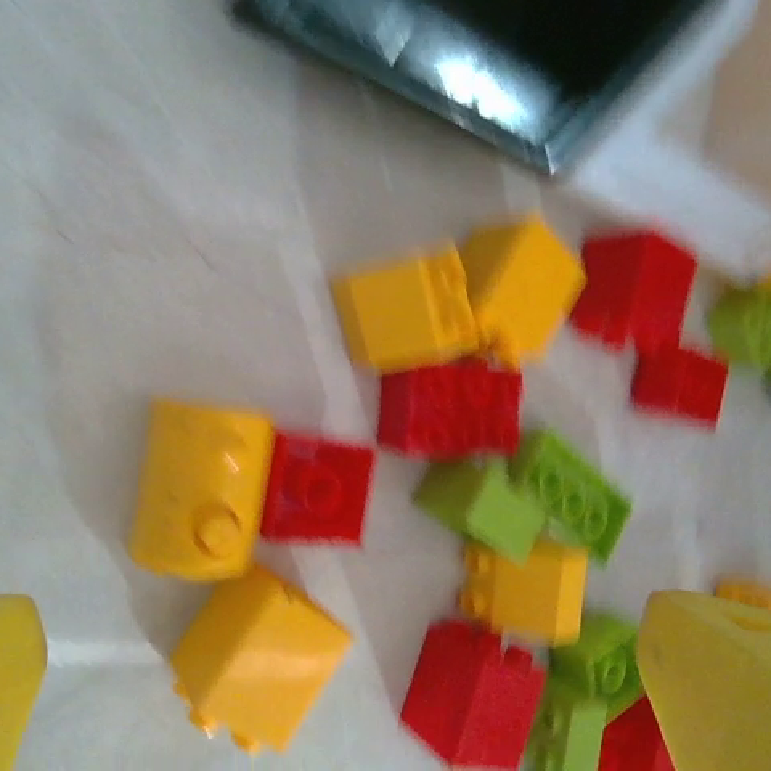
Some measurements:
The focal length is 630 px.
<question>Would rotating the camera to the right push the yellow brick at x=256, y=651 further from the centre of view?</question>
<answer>Yes.</answer>
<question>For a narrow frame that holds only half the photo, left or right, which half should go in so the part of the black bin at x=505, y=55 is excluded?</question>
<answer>Left.</answer>
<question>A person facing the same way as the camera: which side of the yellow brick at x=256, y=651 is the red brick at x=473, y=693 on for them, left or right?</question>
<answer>Right.</answer>
